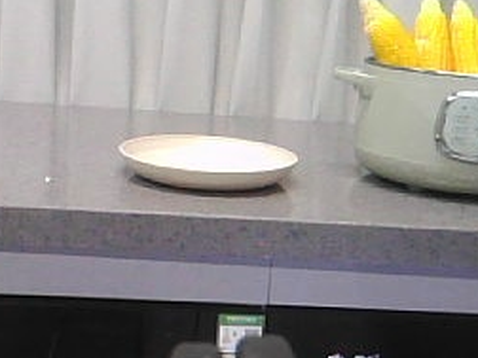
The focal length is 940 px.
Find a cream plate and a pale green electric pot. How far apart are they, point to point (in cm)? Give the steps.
Cream plate: pixel (215, 173), depth ≈ 91.7 cm
Pale green electric pot: pixel (433, 129), depth ≈ 95.6 cm
Gap in the image plane ≈ 22.5 cm
Depth gap = 95.6 − 91.7 = 3.9 cm
Straight-line distance = √(gap in the image plane² + depth gap²) = √(22.5² + 3.9²) = 22.8 cm
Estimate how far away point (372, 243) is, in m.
0.866
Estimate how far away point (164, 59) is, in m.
1.477
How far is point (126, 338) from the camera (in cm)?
88.8
